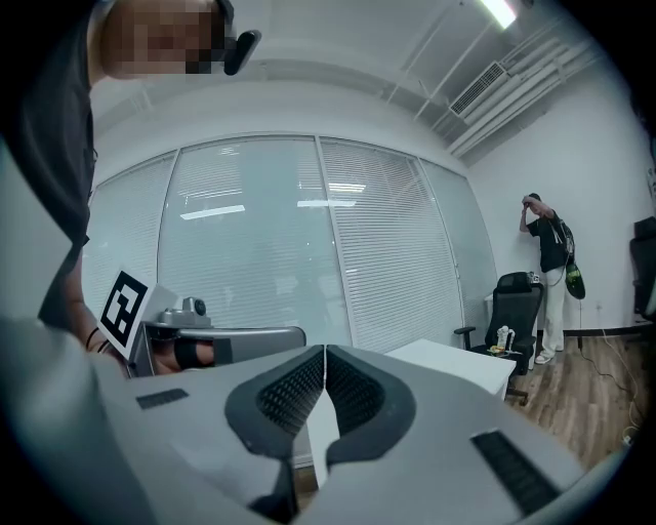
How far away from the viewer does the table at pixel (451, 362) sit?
521 mm
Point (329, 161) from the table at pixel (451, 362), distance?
1402 mm
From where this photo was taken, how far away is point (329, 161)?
1005 mm
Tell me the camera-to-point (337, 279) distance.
859 mm
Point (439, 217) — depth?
1215 mm
